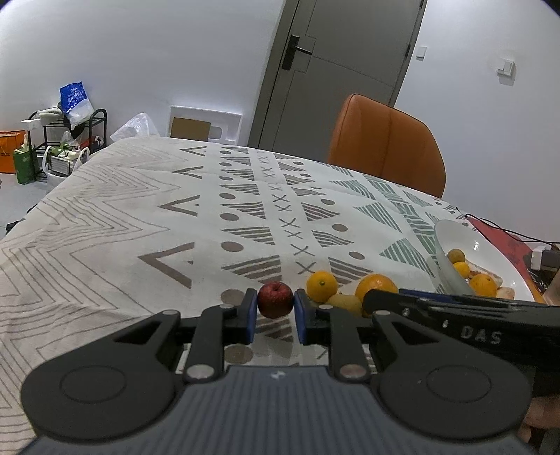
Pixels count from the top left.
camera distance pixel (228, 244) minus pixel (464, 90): -677 mm
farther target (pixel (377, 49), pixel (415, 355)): pixel (377, 49)
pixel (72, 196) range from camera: 216 mm
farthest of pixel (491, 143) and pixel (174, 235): pixel (491, 143)
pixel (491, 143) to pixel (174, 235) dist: 1218 mm
